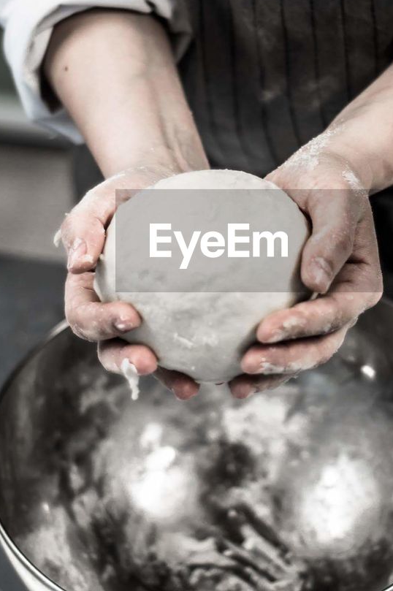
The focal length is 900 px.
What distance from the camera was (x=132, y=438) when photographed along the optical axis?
920mm

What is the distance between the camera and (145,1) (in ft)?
3.16

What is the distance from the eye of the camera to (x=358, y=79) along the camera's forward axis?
1.00m

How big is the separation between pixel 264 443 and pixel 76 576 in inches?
9.1

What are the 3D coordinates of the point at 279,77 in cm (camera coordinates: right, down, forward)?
(9, -25, 101)

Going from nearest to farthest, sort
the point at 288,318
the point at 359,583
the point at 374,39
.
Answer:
1. the point at 288,318
2. the point at 359,583
3. the point at 374,39

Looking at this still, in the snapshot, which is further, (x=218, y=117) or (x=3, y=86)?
(x=3, y=86)

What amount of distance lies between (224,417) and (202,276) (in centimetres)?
27

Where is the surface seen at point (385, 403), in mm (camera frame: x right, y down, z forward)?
(187, 107, 898)

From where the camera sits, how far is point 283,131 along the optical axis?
3.47 feet

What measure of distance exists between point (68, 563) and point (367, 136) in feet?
1.51

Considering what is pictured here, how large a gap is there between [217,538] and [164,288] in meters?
0.28

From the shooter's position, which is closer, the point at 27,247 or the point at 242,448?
the point at 242,448

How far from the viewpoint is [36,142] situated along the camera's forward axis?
2520 millimetres

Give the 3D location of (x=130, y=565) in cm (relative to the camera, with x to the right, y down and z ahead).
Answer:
(-6, 24, 83)

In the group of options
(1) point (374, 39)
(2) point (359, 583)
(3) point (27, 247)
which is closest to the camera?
(2) point (359, 583)

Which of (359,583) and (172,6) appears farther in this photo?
(172,6)

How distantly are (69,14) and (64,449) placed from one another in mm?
455

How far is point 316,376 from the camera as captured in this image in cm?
94

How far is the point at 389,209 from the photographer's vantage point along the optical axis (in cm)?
111

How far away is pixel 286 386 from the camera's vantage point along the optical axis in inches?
37.1

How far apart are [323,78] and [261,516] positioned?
48 centimetres

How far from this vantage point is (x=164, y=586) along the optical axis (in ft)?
2.70
